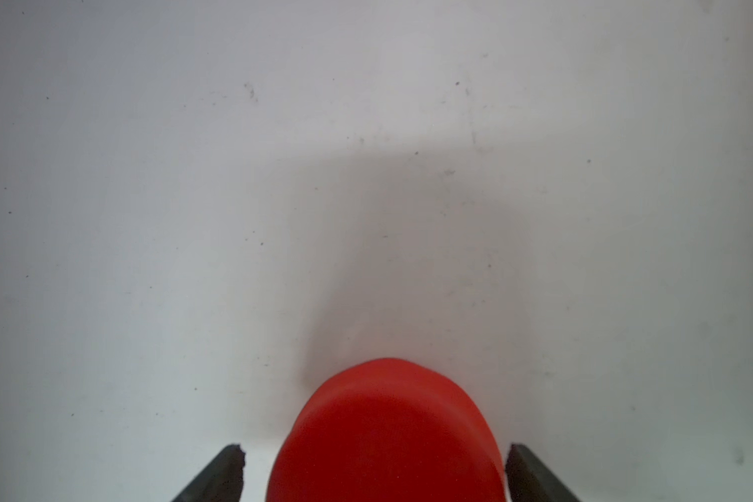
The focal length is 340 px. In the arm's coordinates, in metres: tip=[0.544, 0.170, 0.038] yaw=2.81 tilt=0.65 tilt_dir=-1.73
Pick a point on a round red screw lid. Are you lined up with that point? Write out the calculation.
Round red screw lid: pixel (389, 472)
Going straight down, the gripper lands at: (374, 462)
Offset right in the picture: about 0.005 m
Offset up in the picture: about 0.001 m
Picture right, in the arm's axes = (cos(yaw), sin(yaw)) = (cos(2.81), sin(2.81)) = (-0.946, 0.326)
Picture up, in the arm's axes = (-sin(yaw), cos(yaw)) = (-0.326, -0.946)
Move = offset right * picture right + offset up * picture up = 0.005 * (-0.946, 0.326) + 0.001 * (-0.326, -0.946) = (-0.005, 0.001) m
Target = tip + move = (0.544, 0.170) + (-0.005, 0.001) = (0.539, 0.171) m
Distance to move = sqrt((-0.005)^2 + 0.001^2) = 0.005 m
Lined up (within 0.02 m)? 0.005 < 0.02, so yes
